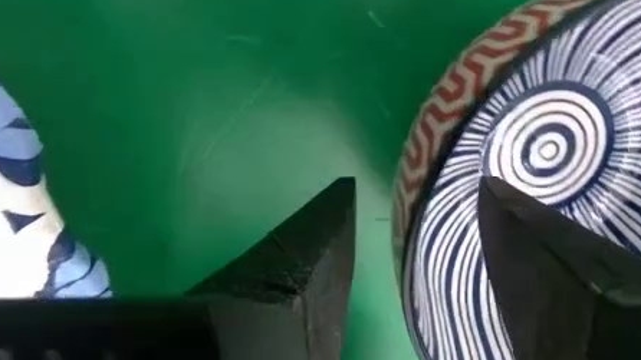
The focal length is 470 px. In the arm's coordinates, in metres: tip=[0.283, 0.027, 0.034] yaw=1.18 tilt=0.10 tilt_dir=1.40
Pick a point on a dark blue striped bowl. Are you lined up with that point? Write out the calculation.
Dark blue striped bowl: pixel (602, 167)
Going straight down, the gripper lands at: (408, 151)
Offset right in the image ≈ 0.051 m
Offset up in the image ≈ 0.002 m
Image right, in the arm's axes = (cos(yaw), sin(yaw)) = (cos(1.18), sin(1.18)) = (0.381, 0.925)
Image up, in the arm's axes = (-sin(yaw), cos(yaw)) = (-0.925, 0.381)
Move = offset right × image right + offset up × image up = 0.051 × (0.381, 0.925) + 0.002 × (-0.925, 0.381) = (0.018, 0.048) m
Goal = tip + move = (0.283, 0.027) + (0.018, 0.048) = (0.301, 0.075) m
Distance to move = √(0.018² + 0.048²) = 0.051 m
Lined up (within 0.02 m)? 0.051 ≥ 0.02, so no
